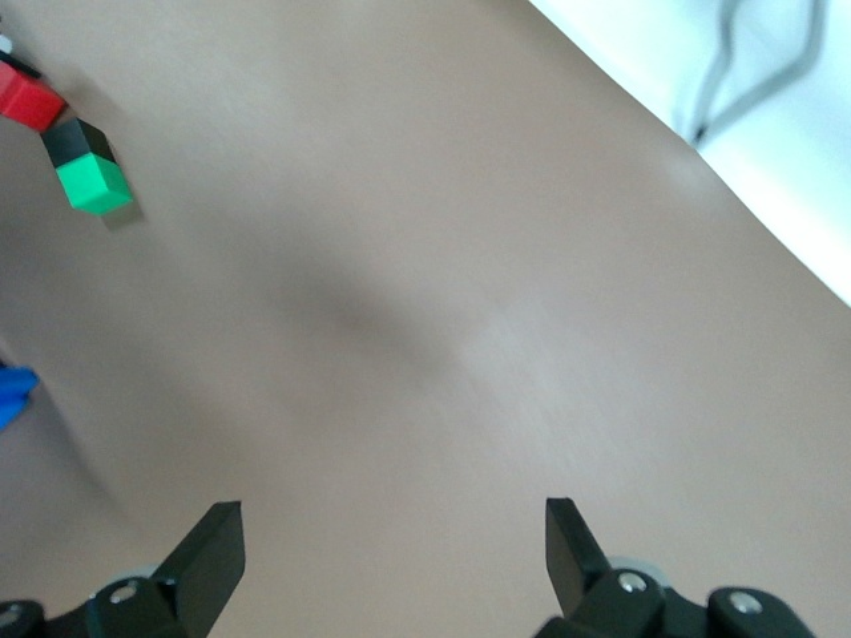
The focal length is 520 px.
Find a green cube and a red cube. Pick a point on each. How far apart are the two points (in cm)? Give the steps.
Green cube: at (93, 180), depth ~ 42.3 cm
Red cube: at (28, 100), depth ~ 43.5 cm
Difference across the image ~ 9.5 cm
Depth difference = 43.5 - 42.3 = 1.2 cm
Distance = sqrt(difference across the image**2 + depth difference**2) = sqrt(9.5**2 + 1.2**2) = 9.6 cm
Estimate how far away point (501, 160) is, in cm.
45.2
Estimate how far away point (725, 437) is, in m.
0.440
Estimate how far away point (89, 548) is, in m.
0.457
